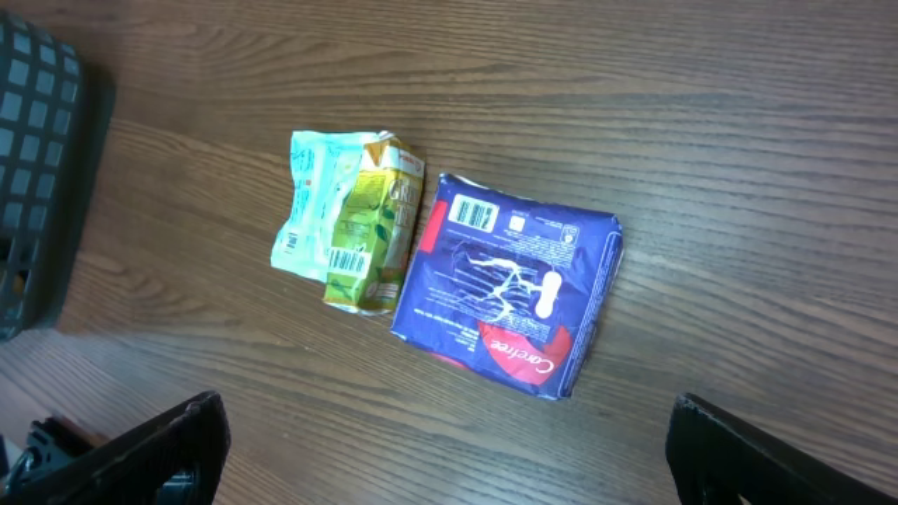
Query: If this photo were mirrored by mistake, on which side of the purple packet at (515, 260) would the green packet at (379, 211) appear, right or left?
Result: Right
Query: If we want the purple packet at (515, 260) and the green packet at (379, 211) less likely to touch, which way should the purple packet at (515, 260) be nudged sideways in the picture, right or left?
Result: Right
